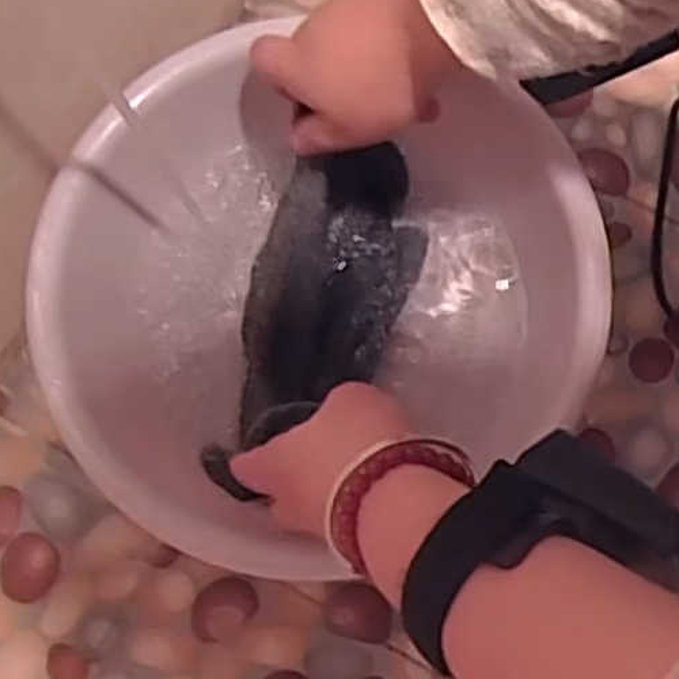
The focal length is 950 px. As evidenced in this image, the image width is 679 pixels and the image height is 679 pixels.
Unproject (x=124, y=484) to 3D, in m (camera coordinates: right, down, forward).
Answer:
(-0.102, 0.069, 0.454)

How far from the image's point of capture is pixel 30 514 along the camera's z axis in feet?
1.827

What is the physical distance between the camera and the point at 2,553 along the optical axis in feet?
1.812

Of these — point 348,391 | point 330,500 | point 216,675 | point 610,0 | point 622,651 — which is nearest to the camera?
point 622,651

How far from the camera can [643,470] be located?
0.534 metres

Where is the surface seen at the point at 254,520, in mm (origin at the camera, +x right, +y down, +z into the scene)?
(-41, 89, 465)

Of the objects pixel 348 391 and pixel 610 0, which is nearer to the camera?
pixel 610 0

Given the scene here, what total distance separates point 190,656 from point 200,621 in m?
0.020

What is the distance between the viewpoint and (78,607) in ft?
1.777

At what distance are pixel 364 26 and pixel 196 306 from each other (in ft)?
0.688

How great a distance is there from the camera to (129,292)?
534mm

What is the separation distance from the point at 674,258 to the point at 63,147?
35.5 cm

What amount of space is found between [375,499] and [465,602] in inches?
2.40

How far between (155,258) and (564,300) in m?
0.234

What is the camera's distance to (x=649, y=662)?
250 mm

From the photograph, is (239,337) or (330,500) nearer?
(330,500)

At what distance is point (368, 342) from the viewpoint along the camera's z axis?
0.534 meters

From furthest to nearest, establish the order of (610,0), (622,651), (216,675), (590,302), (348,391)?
1. (216,675)
2. (590,302)
3. (348,391)
4. (610,0)
5. (622,651)

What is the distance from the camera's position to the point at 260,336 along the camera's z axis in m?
0.511

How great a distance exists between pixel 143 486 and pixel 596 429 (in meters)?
0.256

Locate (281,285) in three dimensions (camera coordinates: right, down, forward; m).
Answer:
(-0.031, -0.029, 0.514)

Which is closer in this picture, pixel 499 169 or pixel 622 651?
pixel 622 651

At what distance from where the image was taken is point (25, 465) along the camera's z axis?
0.565 meters
